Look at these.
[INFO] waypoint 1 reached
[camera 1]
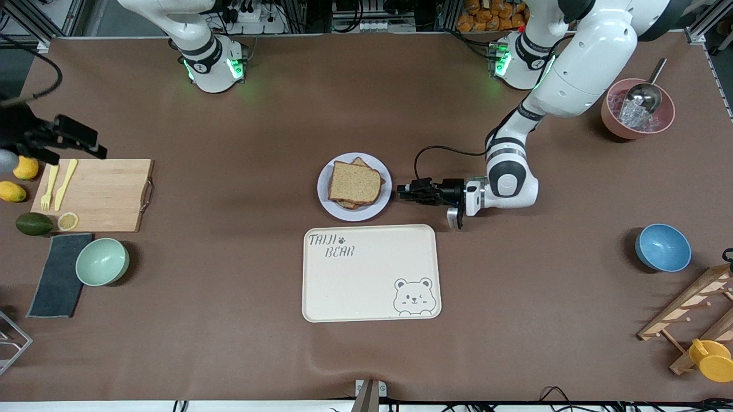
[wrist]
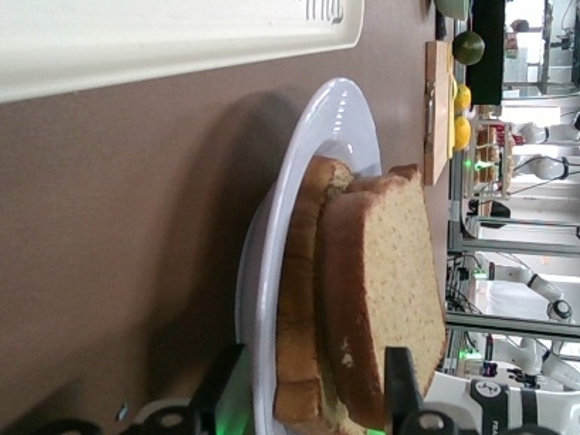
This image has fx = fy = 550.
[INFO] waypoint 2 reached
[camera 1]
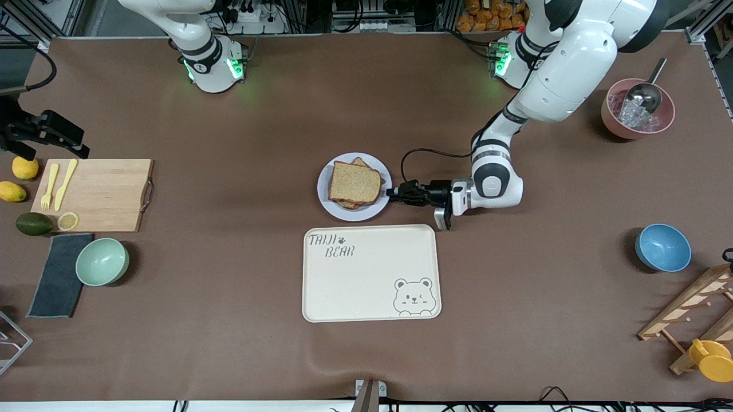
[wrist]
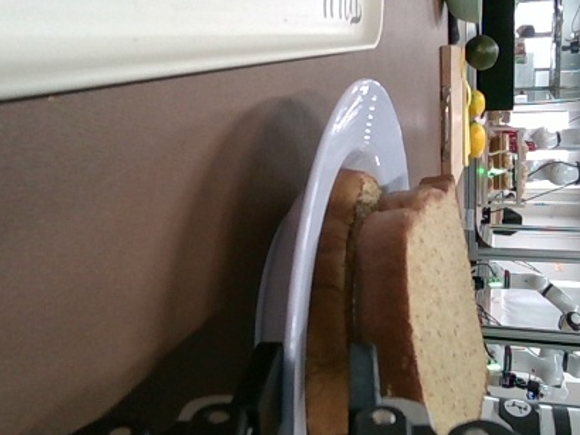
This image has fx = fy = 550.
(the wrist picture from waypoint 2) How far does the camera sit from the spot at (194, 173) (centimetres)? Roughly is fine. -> 17 cm
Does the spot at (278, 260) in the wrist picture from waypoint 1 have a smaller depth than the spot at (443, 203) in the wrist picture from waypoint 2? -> yes
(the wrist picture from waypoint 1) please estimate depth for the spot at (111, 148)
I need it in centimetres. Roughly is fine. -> 17 cm
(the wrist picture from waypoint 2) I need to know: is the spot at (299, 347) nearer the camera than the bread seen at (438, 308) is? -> yes
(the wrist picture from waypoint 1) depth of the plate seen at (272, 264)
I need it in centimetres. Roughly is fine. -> 20 cm
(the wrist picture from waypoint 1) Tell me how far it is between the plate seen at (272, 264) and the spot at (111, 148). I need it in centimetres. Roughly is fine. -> 7 cm
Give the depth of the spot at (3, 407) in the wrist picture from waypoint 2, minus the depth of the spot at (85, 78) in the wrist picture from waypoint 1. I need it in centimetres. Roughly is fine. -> -4 cm
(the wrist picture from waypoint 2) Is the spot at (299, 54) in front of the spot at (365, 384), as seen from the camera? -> no
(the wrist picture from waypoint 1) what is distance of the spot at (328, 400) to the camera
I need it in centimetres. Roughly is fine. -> 23 cm
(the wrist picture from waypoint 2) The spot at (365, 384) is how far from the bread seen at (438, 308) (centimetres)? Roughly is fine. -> 8 cm
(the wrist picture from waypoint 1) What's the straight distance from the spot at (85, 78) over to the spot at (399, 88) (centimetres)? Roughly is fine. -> 52 cm
